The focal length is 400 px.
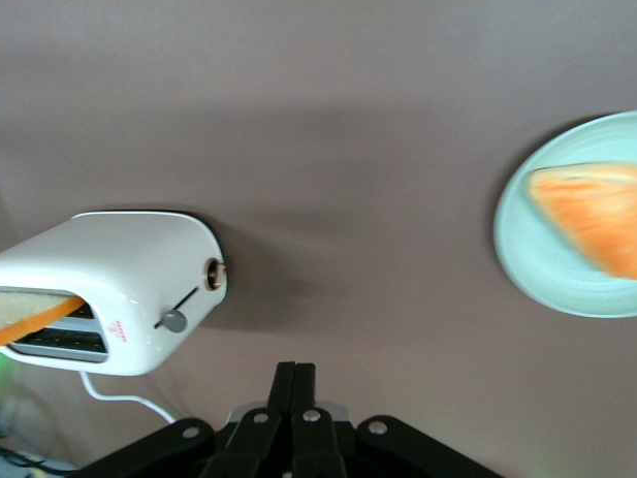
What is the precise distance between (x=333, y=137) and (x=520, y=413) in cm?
40.9

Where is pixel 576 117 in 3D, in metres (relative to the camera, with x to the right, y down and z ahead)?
(0.229, -0.108, 0.346)

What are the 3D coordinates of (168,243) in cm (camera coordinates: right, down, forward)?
(-16.2, 0.4, 43.2)

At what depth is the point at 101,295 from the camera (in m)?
0.37

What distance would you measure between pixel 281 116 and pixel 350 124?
0.07m

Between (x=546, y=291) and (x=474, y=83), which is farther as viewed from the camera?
(x=546, y=291)

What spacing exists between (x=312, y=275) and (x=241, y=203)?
0.12m

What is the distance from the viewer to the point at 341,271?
473 millimetres

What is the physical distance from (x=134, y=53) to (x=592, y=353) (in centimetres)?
59.9

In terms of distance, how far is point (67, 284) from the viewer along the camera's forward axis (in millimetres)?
374

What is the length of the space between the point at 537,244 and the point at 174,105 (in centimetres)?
41.0

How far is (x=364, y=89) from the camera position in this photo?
1.258 feet

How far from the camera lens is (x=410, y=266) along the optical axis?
44.8cm

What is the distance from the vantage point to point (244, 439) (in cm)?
9.7

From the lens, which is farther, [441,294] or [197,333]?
[197,333]

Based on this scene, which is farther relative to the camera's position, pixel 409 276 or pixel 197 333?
pixel 197 333

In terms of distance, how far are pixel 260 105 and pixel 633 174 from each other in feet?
1.15

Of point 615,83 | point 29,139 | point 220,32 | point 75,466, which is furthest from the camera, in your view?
point 75,466

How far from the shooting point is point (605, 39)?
31.9 cm

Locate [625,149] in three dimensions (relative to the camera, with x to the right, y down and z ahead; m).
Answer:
(0.268, -0.079, 0.341)

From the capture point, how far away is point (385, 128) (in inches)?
15.47

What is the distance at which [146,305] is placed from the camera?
37.7 centimetres

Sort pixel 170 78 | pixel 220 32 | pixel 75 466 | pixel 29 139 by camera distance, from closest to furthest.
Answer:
pixel 220 32 < pixel 170 78 < pixel 29 139 < pixel 75 466
